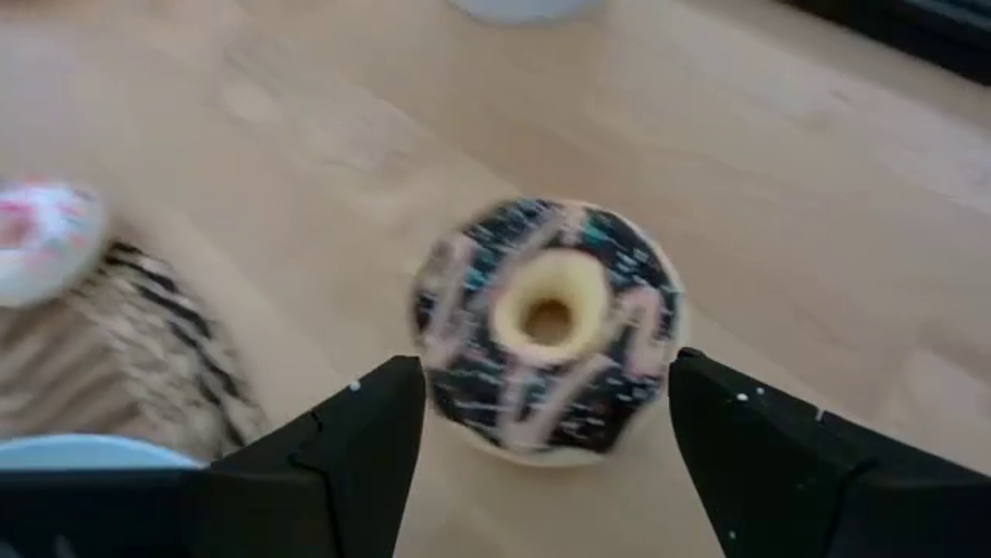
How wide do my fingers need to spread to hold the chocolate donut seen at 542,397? 7.4 centimetres.
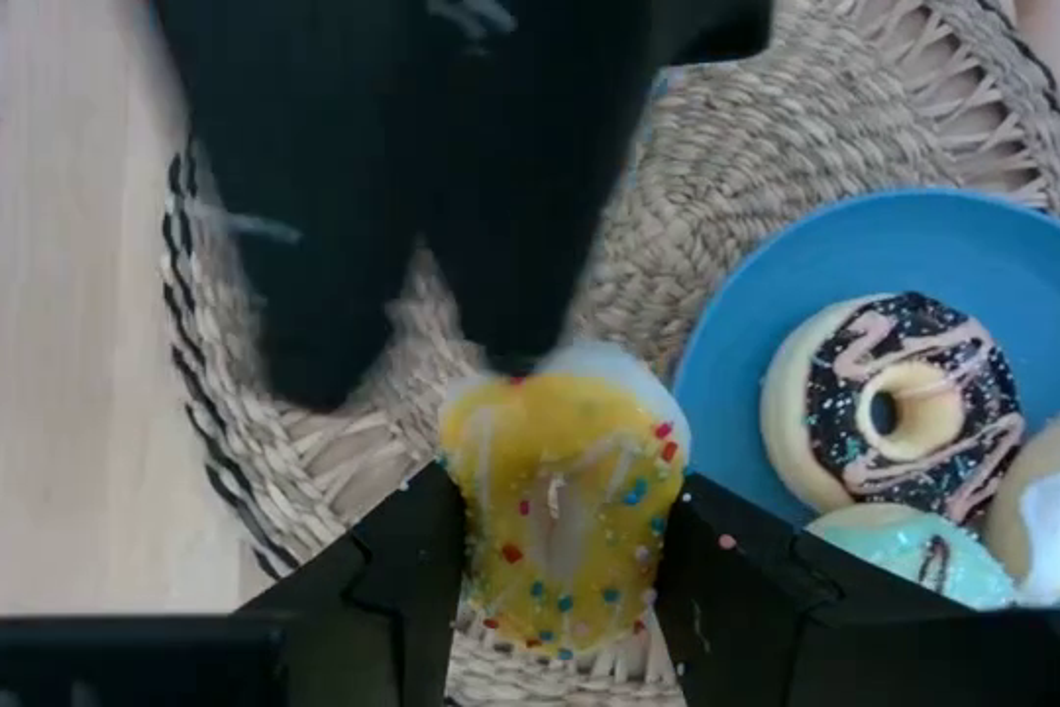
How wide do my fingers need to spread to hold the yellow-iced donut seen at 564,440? 3.0 centimetres.
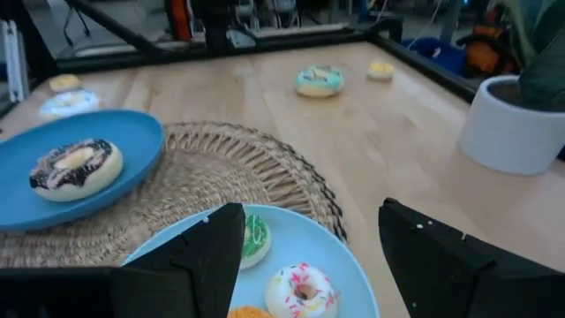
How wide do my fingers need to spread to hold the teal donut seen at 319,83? 7.7 centimetres.
